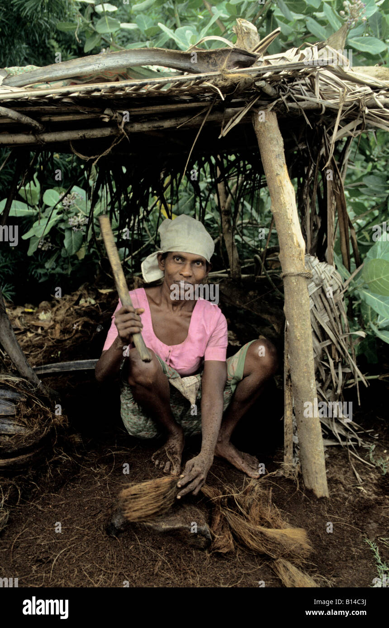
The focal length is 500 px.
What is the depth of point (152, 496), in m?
2.102
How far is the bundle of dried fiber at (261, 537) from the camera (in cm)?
210.9
